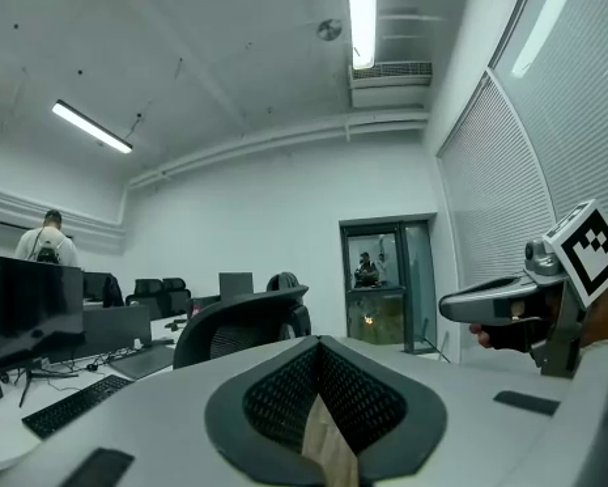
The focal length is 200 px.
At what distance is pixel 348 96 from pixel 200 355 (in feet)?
9.855

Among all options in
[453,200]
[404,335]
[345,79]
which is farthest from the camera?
[404,335]

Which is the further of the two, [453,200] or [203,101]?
[203,101]

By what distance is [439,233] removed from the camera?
6.703 feet

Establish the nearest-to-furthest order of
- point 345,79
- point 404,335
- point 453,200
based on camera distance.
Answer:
point 453,200 < point 345,79 < point 404,335

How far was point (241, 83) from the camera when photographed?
2016mm

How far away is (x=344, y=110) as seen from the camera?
2237 millimetres

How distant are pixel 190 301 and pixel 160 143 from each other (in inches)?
121.45

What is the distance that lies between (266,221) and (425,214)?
207.0 centimetres

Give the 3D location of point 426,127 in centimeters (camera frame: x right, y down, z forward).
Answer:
(150.0, -142.8, 194.8)

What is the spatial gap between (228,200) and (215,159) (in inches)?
25.69

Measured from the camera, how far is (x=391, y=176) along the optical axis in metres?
2.277

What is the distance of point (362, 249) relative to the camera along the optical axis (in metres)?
2.596

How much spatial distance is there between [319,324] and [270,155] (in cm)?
246.3

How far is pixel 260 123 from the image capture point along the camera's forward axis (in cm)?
277.8

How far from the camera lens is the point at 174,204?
10.341 feet

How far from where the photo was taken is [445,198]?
6.036ft

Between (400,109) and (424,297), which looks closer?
(400,109)

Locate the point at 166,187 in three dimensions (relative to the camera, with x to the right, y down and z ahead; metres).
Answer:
(-2.627, -1.043, 3.282)

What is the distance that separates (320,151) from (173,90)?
2185mm

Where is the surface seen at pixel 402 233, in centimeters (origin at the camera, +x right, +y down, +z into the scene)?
(127.7, -12.4, 238.7)

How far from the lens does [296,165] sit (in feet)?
8.703

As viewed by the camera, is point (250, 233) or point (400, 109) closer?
point (400, 109)
